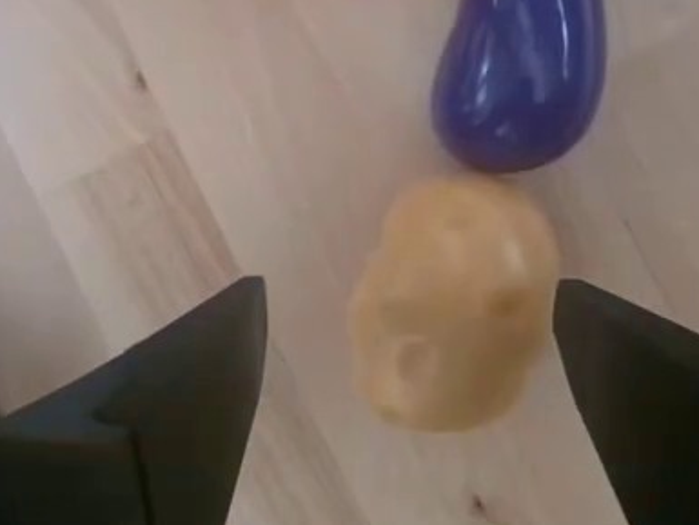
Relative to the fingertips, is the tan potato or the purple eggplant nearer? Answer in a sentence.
It would be the tan potato.
